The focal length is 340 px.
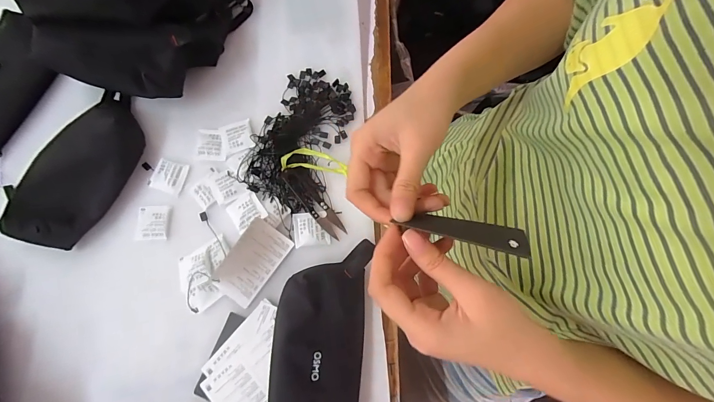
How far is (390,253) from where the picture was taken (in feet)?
0.74

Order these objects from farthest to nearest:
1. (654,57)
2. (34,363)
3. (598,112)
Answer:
(34,363) > (598,112) > (654,57)

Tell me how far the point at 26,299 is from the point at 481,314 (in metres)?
0.48

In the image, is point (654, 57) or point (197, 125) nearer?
point (654, 57)

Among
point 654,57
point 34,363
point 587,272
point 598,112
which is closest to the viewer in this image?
point 654,57

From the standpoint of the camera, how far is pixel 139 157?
0.42 meters

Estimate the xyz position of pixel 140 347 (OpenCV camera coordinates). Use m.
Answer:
(-0.239, 0.161, 0.376)

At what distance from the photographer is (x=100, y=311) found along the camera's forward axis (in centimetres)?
38.5

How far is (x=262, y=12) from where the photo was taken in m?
0.47

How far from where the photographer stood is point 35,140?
0.43m

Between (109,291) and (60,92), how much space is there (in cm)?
25.7

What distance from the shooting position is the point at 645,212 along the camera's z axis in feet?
0.64

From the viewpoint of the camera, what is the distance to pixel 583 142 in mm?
228

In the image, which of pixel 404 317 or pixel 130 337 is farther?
pixel 130 337

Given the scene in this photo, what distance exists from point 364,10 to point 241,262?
0.37 meters

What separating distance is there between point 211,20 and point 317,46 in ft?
0.45

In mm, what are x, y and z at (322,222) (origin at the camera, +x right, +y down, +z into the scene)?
(-40, 25, 398)

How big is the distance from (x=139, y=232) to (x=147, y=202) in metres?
0.04

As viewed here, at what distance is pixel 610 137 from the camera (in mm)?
210

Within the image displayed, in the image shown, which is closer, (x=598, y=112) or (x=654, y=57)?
(x=654, y=57)

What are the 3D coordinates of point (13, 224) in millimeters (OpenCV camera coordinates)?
(-393, 27, 391)

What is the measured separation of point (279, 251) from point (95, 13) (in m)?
0.32

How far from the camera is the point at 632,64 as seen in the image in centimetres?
19.3
